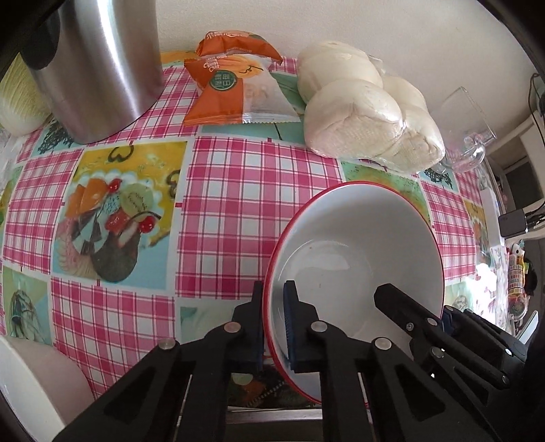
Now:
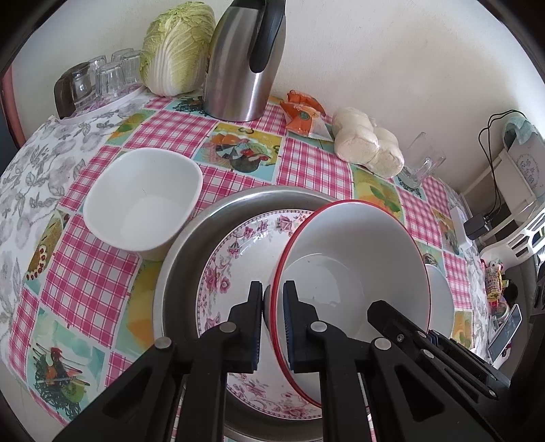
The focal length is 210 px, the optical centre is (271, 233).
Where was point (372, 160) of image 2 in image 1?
[386, 152]
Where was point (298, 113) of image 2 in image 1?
[210, 77]
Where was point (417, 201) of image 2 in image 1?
[448, 195]
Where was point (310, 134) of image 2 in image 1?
[246, 117]
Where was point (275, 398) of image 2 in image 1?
out of view
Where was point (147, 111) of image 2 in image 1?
[17, 170]
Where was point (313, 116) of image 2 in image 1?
[246, 74]
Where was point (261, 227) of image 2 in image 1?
out of view
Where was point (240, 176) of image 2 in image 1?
[113, 294]
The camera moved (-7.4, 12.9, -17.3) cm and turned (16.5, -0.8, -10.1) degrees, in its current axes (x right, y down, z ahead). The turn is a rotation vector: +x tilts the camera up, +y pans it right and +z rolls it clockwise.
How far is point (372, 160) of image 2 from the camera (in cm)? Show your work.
Match in image 1: (386, 152)
Lens distortion: too large to triangulate
Depth by eye ≈ 34.0 cm
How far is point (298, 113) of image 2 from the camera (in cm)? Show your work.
Match in image 1: (210, 77)
Lens distortion: too large to triangulate
Depth by eye ≈ 32.5 cm
